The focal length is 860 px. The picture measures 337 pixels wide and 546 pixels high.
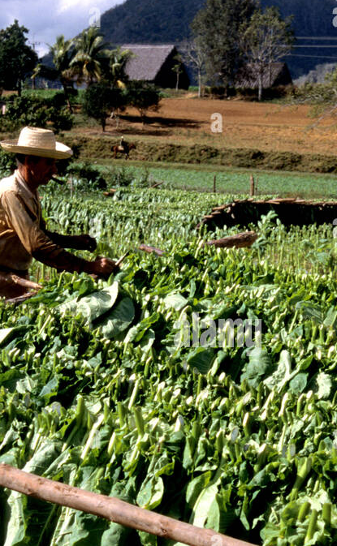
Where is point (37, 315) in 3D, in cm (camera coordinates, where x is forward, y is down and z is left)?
(505, 25, 75)

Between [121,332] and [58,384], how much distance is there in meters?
1.06

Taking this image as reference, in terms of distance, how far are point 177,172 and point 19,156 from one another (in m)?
35.1

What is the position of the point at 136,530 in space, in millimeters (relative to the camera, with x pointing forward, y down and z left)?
(2720, 828, 104)

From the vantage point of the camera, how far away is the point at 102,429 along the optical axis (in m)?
3.22

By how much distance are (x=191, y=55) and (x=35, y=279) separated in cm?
7359

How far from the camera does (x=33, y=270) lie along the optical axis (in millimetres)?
10133

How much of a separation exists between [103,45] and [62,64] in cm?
326

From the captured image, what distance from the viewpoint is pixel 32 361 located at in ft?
14.0

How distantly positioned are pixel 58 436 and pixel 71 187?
20267mm

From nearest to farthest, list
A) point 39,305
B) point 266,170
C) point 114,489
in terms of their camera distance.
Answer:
1. point 114,489
2. point 39,305
3. point 266,170

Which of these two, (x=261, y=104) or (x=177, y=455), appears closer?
(x=177, y=455)

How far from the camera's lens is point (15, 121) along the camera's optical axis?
37377mm

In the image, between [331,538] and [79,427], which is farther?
[79,427]

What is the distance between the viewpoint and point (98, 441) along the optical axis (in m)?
3.14

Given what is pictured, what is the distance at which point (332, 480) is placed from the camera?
9.35ft

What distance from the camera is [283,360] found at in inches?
178

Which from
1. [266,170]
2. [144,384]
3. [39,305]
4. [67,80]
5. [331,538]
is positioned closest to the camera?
[331,538]

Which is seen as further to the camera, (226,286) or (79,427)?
(226,286)

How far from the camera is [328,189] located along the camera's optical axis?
36.0 m

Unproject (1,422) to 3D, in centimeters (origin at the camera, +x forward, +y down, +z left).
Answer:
(340, 59, 66)

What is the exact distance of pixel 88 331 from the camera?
487 centimetres

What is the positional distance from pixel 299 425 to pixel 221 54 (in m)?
79.7
